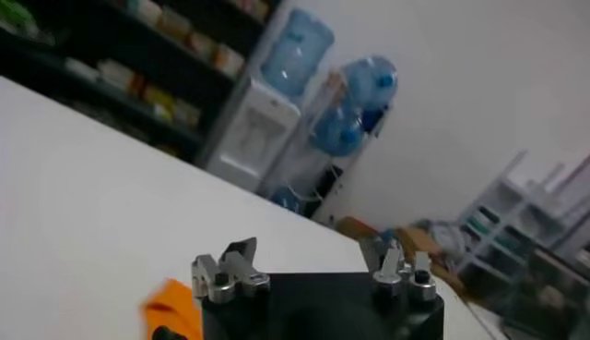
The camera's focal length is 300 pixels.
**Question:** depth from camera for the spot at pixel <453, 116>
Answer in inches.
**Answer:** 84.8 in

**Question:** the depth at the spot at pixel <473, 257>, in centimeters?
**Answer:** 236.7 cm

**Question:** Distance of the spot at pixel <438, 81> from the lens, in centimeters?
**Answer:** 203.3 cm

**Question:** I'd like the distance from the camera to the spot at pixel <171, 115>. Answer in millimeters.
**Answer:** 1638 mm

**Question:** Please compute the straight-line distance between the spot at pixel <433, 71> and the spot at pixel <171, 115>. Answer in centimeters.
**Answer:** 167.1 cm

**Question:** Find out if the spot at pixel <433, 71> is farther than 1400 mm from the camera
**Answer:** yes

